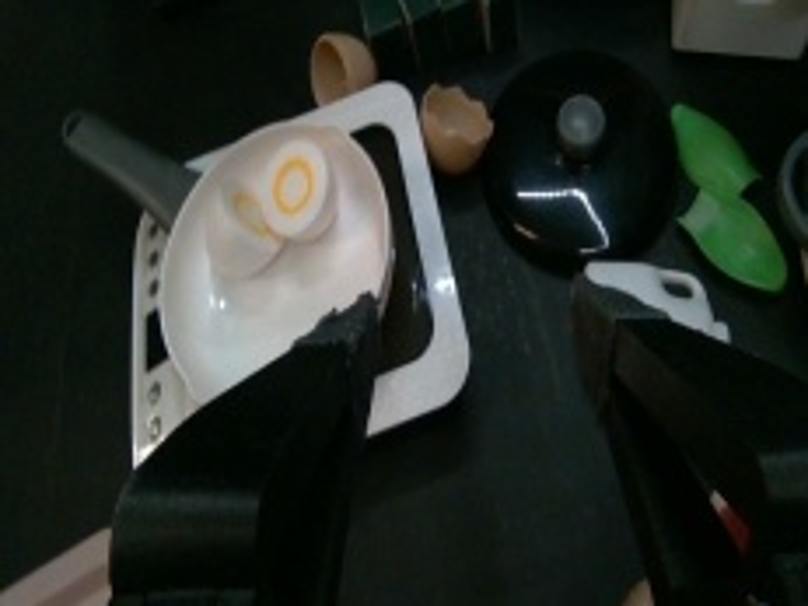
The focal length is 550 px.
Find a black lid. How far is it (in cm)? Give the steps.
Location: (571, 169)
Endpoints: (484, 159), (676, 159)
Size in the image = 676 − 484 = 192 px
Actual size ≈ 10.5 cm
Distance = focal length × actual size / size in the image = 550 × 10.5 / 192 = 30.1 cm
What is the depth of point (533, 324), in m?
0.287
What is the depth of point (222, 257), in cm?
26.2
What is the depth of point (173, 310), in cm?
25.6
